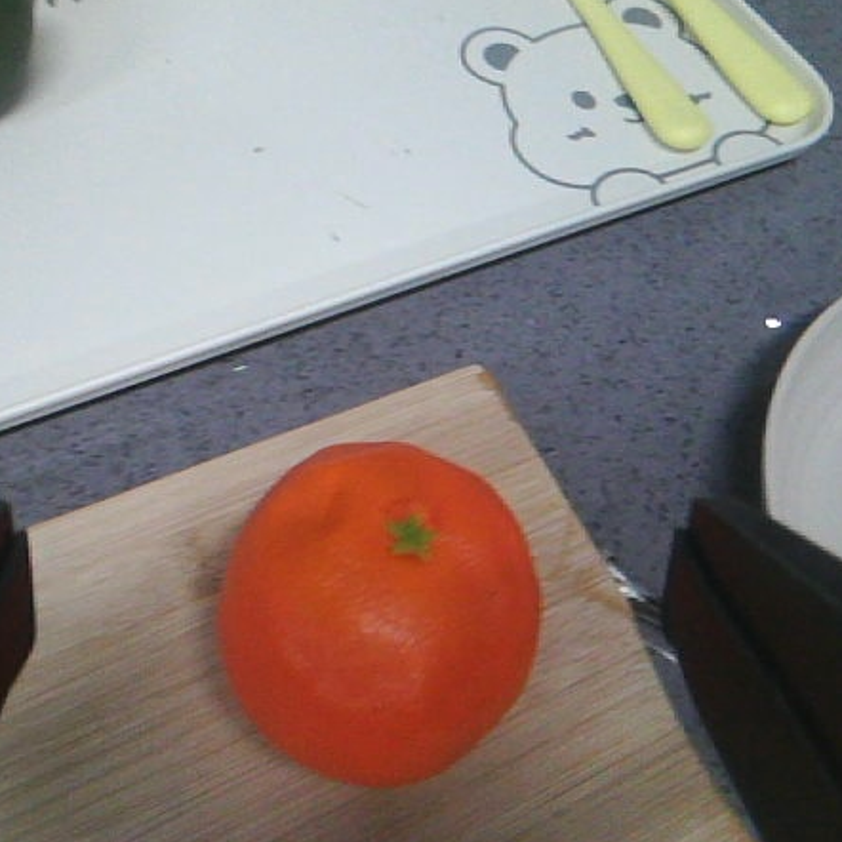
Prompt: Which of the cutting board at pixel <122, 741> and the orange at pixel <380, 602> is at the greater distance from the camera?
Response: The cutting board is deeper.

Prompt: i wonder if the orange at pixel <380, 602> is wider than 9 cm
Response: No

